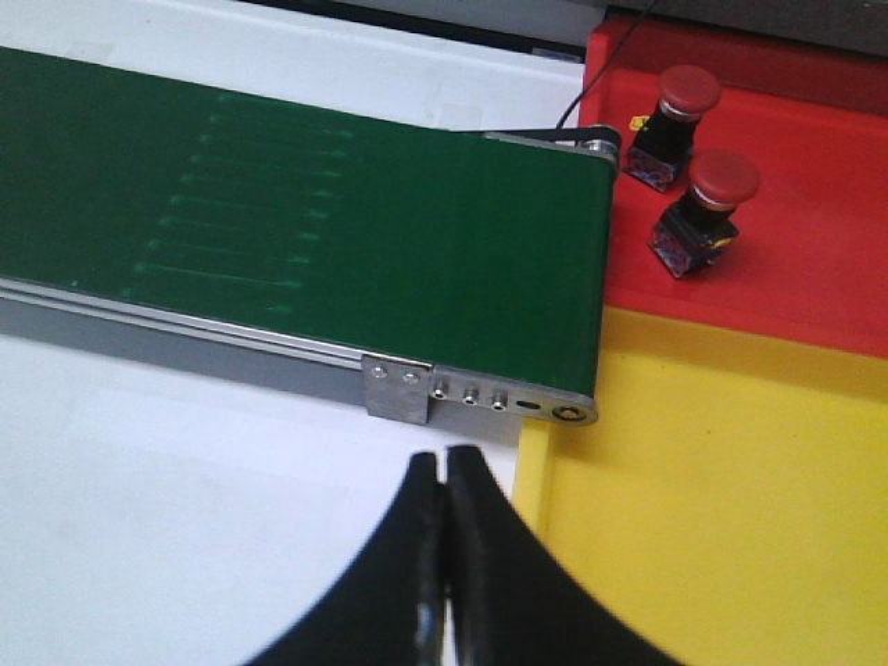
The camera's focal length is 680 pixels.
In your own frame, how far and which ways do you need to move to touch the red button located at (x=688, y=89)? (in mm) right by 144 mm; up by 54 mm; forward by 337 mm
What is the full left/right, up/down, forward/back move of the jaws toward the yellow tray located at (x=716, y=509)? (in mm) right by 140 mm; down by 150 mm; forward by 205 mm
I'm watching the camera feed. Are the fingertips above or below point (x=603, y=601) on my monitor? above
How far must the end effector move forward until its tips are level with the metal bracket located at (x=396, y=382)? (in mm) 204 mm
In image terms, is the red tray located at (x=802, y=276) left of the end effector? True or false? false
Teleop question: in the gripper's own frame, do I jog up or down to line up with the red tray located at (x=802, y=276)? down
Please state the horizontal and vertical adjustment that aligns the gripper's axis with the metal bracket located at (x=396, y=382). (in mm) left by 26 mm; down by 76 mm
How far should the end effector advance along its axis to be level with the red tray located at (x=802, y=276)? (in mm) 325 mm
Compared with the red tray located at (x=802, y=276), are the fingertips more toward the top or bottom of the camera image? bottom
